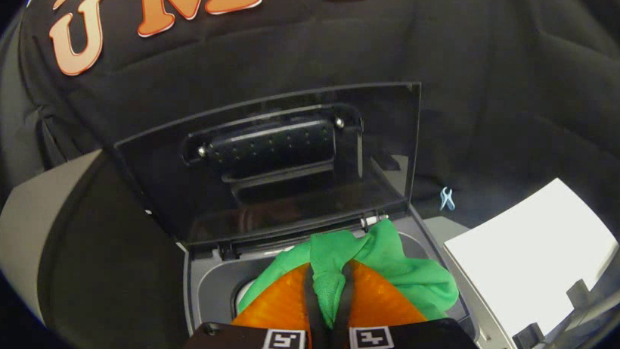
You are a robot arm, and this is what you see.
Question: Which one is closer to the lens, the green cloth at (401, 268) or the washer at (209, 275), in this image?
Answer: green cloth

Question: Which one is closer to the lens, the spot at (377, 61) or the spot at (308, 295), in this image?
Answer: spot at (308, 295)

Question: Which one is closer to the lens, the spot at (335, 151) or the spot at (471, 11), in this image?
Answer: spot at (335, 151)

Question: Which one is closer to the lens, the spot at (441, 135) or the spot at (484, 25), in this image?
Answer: spot at (484, 25)

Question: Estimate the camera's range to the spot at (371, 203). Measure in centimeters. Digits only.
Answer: 36.5

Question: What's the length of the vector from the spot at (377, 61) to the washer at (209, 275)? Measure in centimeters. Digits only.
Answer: 80.8

